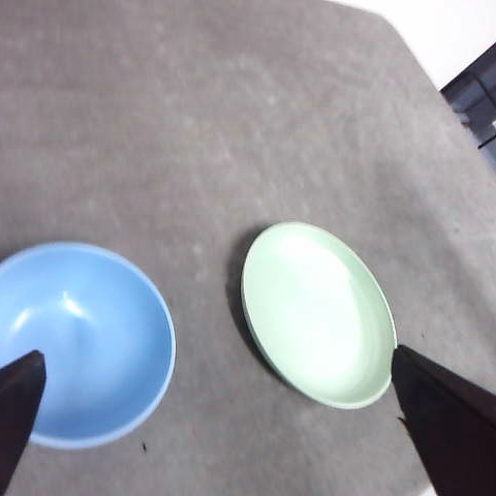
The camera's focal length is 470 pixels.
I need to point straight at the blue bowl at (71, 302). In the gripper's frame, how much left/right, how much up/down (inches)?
Left by 4.6 in, down by 3.7 in.

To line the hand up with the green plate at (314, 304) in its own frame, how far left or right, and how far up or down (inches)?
Right by 4.0 in, down by 6.5 in.

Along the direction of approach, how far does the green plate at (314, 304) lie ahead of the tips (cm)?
35.3 cm.

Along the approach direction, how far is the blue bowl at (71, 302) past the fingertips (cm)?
22.0 cm.

